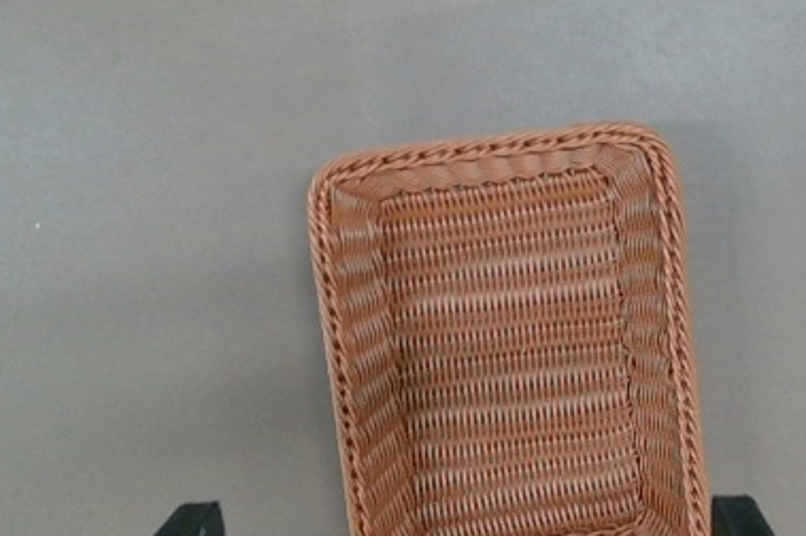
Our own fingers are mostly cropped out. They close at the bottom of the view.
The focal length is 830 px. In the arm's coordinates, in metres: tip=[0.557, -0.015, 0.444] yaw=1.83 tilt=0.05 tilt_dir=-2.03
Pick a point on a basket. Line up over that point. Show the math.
Basket: at (502, 273)
Spot straight below the gripper: (524, 244)
Offset right in the image ~ -0.017 m
Offset up in the image ~ -0.021 m
Image right, in the arm's axes = (cos(yaw), sin(yaw)) = (cos(1.83), sin(1.83)) = (-0.256, 0.967)
Image up, in the arm's axes = (-sin(yaw), cos(yaw)) = (-0.967, -0.256)
Move = offset right * image right + offset up * image up = -0.017 * (-0.256, 0.967) + (-0.021) * (-0.967, -0.256) = (0.025, -0.011) m
Target = tip + move = (0.557, -0.015) + (0.025, -0.011) = (0.582, -0.026) m
Distance to move = sqrt(0.025**2 + (-0.011)**2) = 0.027 m
Already lined up (within 0.02 m)? 0.027 >= 0.02, so no
